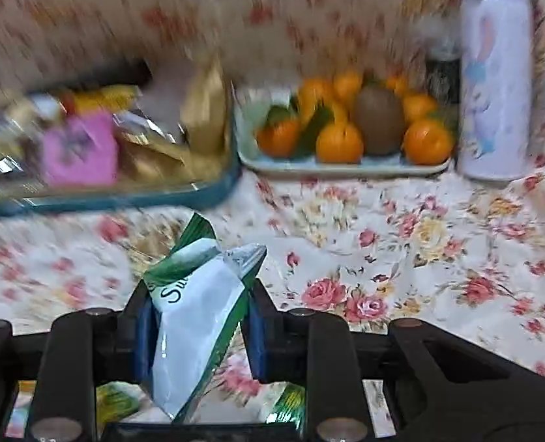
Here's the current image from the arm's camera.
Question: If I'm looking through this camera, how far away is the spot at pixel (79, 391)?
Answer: Around 0.065 m.

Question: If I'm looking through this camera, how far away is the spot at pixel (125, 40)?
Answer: Around 0.476 m.

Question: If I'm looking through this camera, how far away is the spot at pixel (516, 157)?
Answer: Around 0.374 m.

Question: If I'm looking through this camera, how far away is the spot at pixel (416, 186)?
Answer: Around 0.389 m.

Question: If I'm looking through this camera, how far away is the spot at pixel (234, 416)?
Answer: Around 0.258 m.

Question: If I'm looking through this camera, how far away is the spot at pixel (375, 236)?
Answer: Around 0.357 m.

